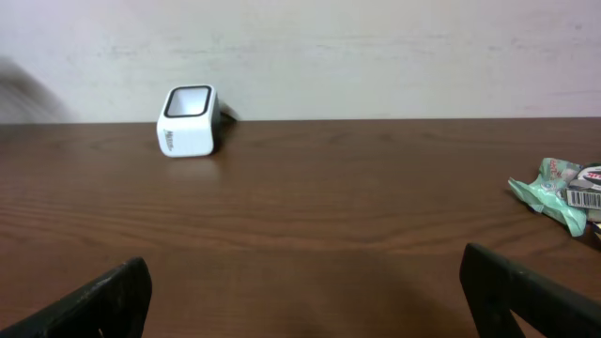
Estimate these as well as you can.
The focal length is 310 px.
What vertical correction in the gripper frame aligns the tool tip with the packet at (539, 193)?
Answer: Shift 3.8 in down.
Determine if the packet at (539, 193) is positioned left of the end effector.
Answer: No
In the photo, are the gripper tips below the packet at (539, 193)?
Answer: Yes.
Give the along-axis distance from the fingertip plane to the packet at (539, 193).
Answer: Roughly 8.8 in ahead of the tips.
